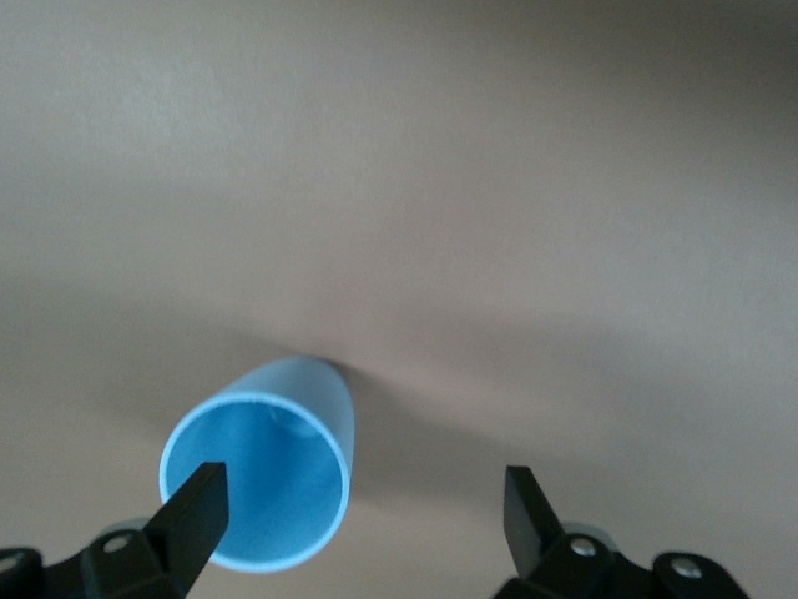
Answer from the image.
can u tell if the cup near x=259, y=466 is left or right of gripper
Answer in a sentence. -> To grasp the cup near x=259, y=466, the jaws have to slide left.
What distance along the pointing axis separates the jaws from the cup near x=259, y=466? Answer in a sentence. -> Along the tool axis, the cup near x=259, y=466 sits beyond the tool tip by 0.098 metres.
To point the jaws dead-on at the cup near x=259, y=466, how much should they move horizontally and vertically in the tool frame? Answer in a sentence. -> To center the cup near x=259, y=466 on the tool axis, the gripper moves 0.067 metres to the left and 0.043 metres down.
